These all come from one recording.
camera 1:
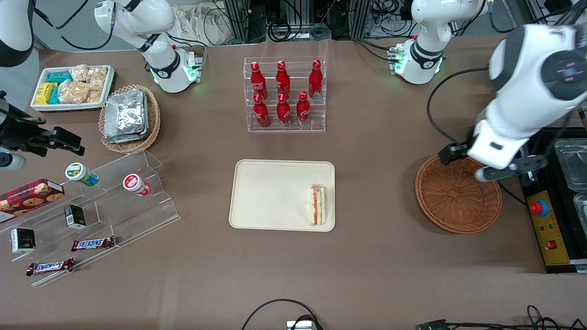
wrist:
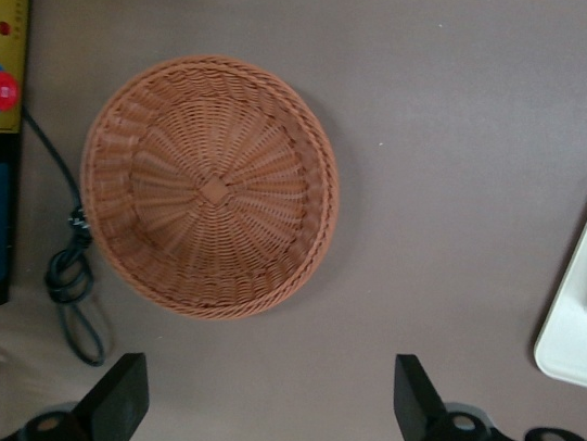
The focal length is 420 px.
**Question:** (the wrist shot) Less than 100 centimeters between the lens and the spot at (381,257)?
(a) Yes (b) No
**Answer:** a

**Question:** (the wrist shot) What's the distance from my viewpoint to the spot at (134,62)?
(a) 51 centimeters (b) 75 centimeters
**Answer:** a

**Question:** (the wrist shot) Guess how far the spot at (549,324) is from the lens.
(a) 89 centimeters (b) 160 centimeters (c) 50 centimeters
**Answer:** c

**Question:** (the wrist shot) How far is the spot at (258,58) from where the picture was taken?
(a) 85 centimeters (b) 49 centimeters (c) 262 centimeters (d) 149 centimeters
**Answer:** b

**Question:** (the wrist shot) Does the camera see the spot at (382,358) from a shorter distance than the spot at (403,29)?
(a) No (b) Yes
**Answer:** a

